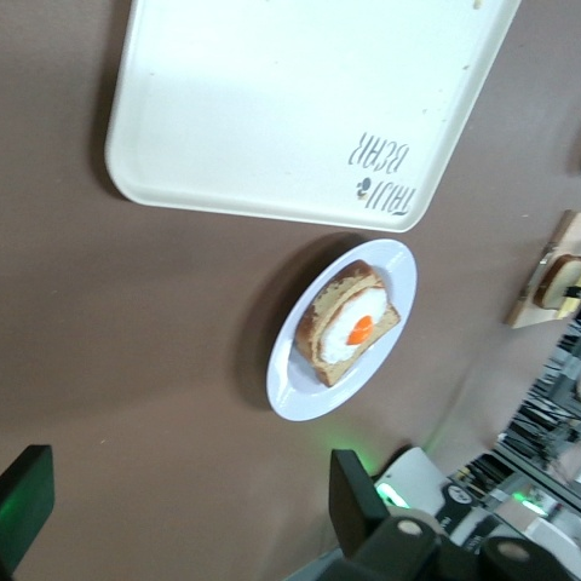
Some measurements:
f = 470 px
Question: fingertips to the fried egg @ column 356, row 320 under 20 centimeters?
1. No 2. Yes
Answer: 1

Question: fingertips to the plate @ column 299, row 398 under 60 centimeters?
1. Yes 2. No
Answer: 1

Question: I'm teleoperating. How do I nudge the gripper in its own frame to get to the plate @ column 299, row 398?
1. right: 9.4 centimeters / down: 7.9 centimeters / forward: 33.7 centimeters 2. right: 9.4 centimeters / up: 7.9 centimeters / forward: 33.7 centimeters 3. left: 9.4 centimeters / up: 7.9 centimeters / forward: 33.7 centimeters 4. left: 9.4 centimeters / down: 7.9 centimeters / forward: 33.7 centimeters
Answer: 1

